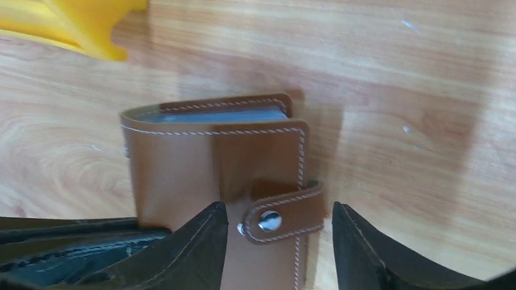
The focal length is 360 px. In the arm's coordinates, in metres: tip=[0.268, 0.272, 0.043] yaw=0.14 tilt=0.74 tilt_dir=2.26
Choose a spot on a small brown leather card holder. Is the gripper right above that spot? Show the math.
Small brown leather card holder: pixel (217, 150)
Going straight down, the gripper lands at: (265, 212)
Offset right in the image ≈ -0.015 m
Offset up in the image ≈ 0.027 m
Image right, in the arm's axes = (cos(yaw), sin(yaw)) = (cos(0.14), sin(0.14)) = (0.990, 0.140)
Image up, in the arm's axes = (-sin(yaw), cos(yaw)) = (-0.140, 0.990)
Move = offset right × image right + offset up × image up = -0.015 × (0.990, 0.140) + 0.027 × (-0.140, 0.990) = (-0.019, 0.025) m
Target = tip + move = (0.268, 0.272) + (-0.019, 0.025) = (0.249, 0.297) m
Length of the move = √((-0.019)² + 0.025²) = 0.031 m
Lined up (within 0.02 m)? 0.031 ≥ 0.02, so no
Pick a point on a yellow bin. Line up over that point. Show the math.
Yellow bin: pixel (59, 9)
Going straight down, the gripper lands at: (265, 212)
Offset right in the image ≈ -0.073 m
Offset up in the image ≈ 0.082 m
Image right, in the arm's axes = (cos(yaw), sin(yaw)) = (cos(0.14), sin(0.14)) = (0.990, 0.140)
Image up, in the arm's axes = (-sin(yaw), cos(yaw)) = (-0.140, 0.990)
Move = offset right × image right + offset up × image up = -0.073 × (0.990, 0.140) + 0.082 × (-0.140, 0.990) = (-0.084, 0.071) m
Target = tip + move = (0.268, 0.272) + (-0.084, 0.071) = (0.184, 0.343) m
Length of the move = √((-0.084)² + 0.071²) = 0.110 m
Lined up to begin with (within 0.02 m)? 0.110 ≥ 0.02, so no
